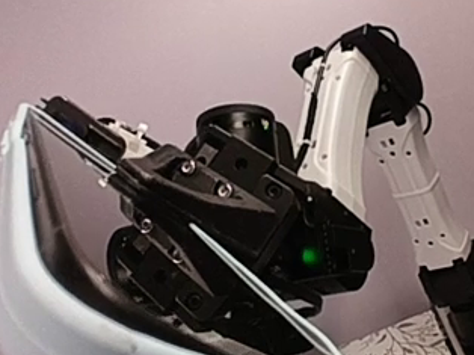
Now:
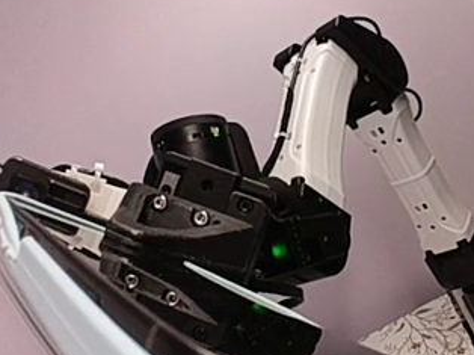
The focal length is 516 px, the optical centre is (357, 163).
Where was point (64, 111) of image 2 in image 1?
[69, 82]
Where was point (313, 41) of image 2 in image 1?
[337, 47]
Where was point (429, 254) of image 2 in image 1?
[423, 269]
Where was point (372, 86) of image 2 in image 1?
[388, 97]
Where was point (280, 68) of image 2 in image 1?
[299, 71]
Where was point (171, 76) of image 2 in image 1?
[182, 61]
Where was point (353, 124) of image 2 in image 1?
[363, 131]
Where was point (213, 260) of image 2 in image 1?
moved
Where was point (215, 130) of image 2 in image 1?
moved
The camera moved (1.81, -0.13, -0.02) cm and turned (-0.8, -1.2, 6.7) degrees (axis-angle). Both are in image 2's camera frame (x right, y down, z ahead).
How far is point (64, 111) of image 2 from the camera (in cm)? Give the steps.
Match in image 1: (69, 82)
Lens distortion: too large to triangulate
Depth: about 80.9 cm
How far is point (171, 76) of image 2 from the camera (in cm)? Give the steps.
Match in image 1: (182, 61)
Lens distortion: too large to triangulate
Depth: about 80.9 cm
